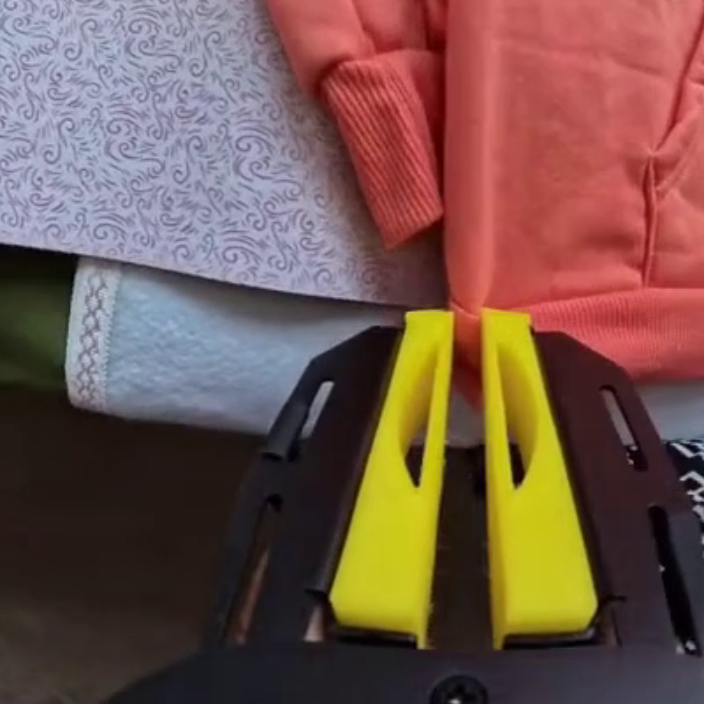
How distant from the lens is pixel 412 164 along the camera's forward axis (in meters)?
0.18

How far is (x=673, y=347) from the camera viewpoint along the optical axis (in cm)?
23.8

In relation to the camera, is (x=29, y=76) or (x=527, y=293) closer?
(x=29, y=76)

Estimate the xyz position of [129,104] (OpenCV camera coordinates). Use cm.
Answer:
(-8.9, -9.2, 16.9)

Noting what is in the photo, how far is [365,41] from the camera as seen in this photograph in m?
0.17

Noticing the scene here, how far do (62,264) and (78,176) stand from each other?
0.04 m

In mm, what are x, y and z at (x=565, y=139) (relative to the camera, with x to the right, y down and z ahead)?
(95, -97, 198)

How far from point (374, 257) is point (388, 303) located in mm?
20

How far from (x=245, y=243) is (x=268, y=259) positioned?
0.01 metres

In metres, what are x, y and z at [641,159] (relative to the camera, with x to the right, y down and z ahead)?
(0.143, -0.098, 0.209)

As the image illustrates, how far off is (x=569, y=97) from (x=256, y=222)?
149 millimetres

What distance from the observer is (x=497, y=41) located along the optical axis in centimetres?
16.8

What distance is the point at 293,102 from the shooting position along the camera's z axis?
179 mm

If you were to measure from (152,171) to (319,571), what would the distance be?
0.540ft

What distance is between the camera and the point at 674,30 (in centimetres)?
19.2

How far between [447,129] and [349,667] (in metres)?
0.18

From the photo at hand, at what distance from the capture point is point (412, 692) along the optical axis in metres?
0.05

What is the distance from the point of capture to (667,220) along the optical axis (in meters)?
0.22

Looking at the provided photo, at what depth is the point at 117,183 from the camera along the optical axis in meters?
0.18

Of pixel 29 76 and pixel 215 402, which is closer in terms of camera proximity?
pixel 29 76
